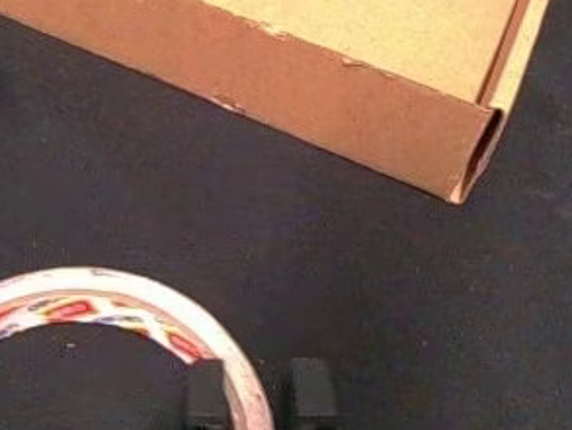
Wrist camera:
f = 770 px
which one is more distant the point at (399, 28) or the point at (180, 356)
The point at (399, 28) is deeper.
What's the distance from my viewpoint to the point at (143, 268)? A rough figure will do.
The point at (143, 268) sits about 0.21 meters away.
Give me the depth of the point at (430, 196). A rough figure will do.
Roughly 0.24 meters.
